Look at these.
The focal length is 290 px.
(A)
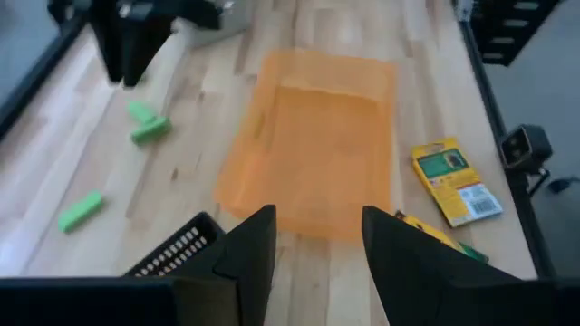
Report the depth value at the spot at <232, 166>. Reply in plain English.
Judging by eye, the spot at <232, 166> is 0.403m from the camera.
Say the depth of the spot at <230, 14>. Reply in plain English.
The depth at the spot at <230, 14> is 0.515m.
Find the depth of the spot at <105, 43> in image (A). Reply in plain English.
The distance from the camera to the spot at <105, 43> in image (A) is 0.294m.
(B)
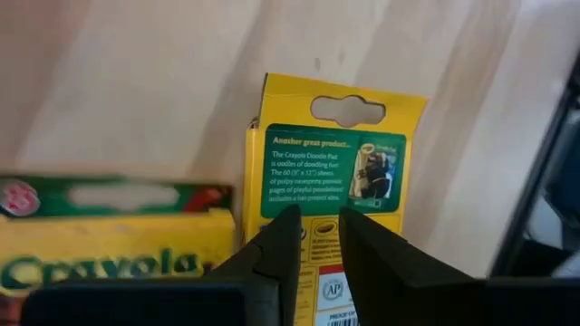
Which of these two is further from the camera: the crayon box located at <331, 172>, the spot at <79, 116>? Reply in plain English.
Between the crayon box located at <331, 172> and the spot at <79, 116>, the one lying at greater depth is the crayon box located at <331, 172>.
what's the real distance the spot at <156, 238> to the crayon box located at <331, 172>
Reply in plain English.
Straight-line distance, the spot at <156, 238> to the crayon box located at <331, 172>: 0.060m.
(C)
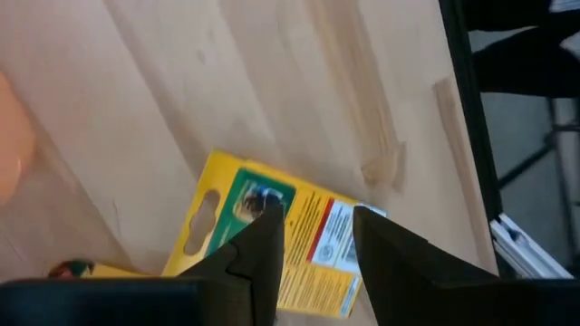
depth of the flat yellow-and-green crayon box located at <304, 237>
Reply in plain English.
The range from the camera to the flat yellow-and-green crayon box located at <304, 237> is 0.156m.
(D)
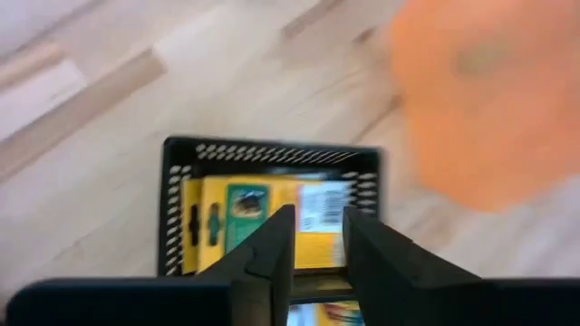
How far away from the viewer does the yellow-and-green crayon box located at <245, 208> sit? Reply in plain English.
Judging by eye, the yellow-and-green crayon box located at <245, 208> is 0.219m from the camera.
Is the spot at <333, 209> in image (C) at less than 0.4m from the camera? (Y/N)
Y
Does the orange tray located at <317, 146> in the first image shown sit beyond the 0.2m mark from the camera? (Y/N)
Y
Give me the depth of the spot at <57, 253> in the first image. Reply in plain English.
The z-distance from the camera to the spot at <57, 253> in the first image is 0.346m.
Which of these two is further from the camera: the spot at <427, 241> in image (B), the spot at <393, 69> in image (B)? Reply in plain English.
Comparing the spot at <427, 241> in image (B) with the spot at <393, 69> in image (B), the object at greater depth is the spot at <427, 241> in image (B).
